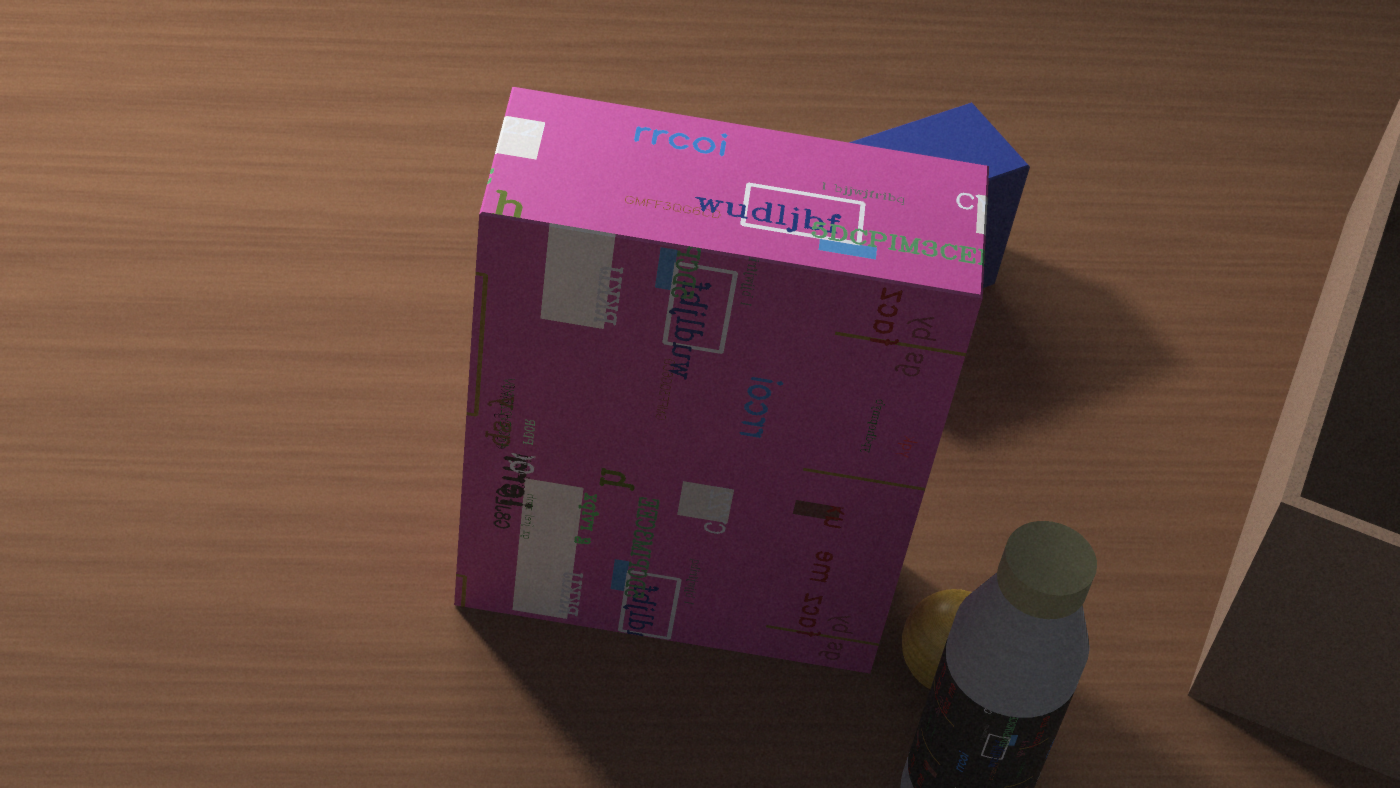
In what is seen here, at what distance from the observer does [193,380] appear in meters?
0.95

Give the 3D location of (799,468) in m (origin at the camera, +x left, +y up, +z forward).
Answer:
(-0.034, -0.026, 0.809)

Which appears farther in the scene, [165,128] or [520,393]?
[165,128]

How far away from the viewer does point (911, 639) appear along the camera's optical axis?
2.867 ft

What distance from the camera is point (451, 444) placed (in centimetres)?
94.4

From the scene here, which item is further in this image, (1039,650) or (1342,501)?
(1342,501)

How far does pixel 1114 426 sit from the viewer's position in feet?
3.26

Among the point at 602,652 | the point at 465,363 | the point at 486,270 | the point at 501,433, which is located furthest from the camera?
the point at 465,363

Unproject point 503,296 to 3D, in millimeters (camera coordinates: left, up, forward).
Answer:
(64, 32, 763)

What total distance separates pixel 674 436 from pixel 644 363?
37 millimetres

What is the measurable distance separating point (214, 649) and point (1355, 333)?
515 millimetres

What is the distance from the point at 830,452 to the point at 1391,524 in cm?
29.6

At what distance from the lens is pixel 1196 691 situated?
35.47 inches

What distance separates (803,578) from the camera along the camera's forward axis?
0.85 metres

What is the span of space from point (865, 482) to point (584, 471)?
9.8 cm

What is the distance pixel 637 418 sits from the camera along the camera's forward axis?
80.0 cm

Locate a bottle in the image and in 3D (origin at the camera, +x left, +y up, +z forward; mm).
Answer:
[1008, 667], at (-101, -90, 771)

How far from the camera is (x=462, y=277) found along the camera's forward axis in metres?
1.00
